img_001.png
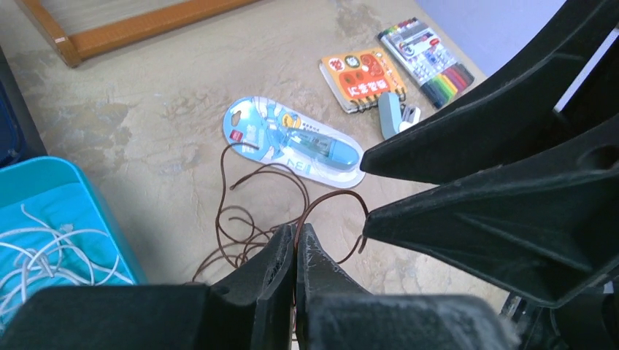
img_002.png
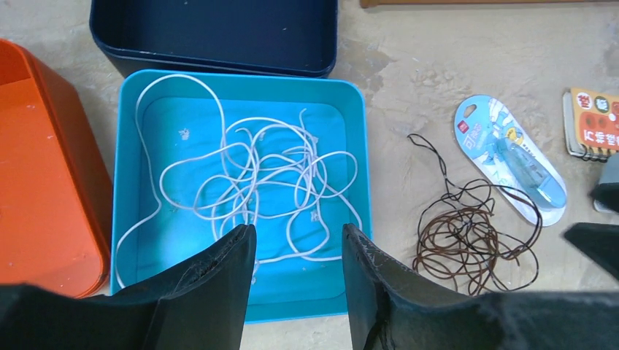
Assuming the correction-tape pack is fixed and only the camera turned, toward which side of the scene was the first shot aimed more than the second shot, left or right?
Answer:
right
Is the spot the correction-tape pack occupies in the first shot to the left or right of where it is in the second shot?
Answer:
left
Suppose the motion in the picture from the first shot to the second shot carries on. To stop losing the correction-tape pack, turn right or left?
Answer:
right
